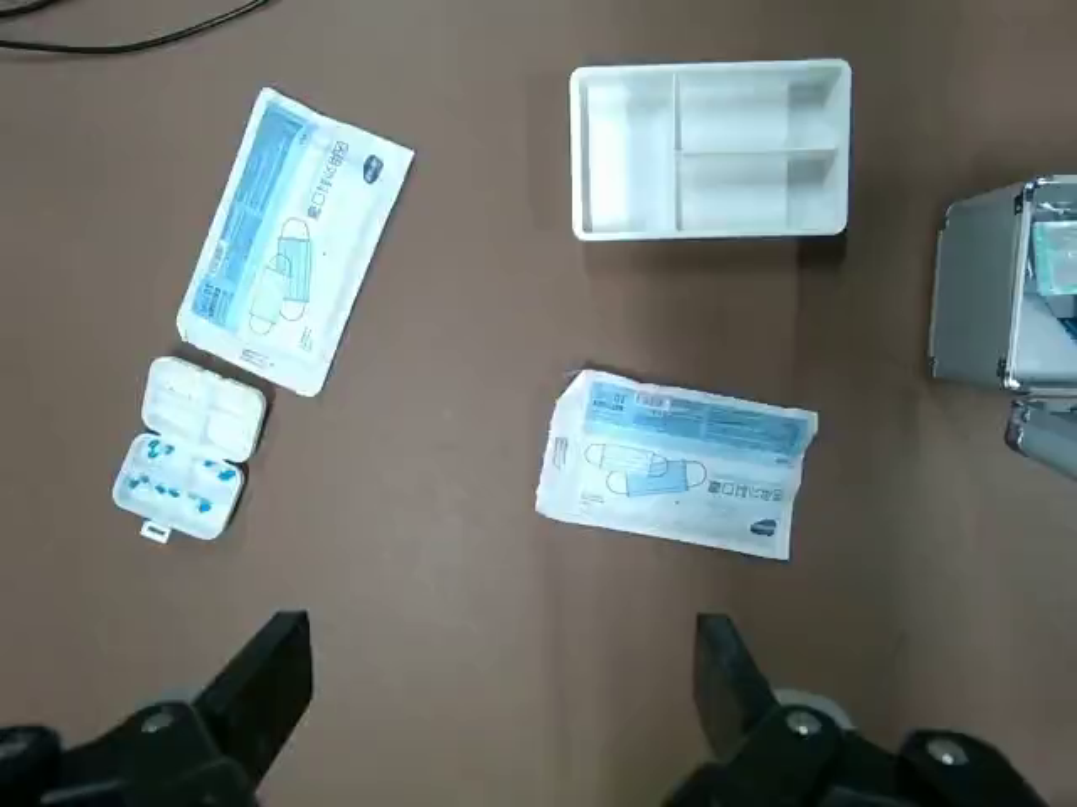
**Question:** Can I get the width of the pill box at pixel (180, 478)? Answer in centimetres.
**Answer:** Looks like 10.7 centimeters.

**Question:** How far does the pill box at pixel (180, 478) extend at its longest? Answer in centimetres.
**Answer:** It's 17.5 centimeters long.

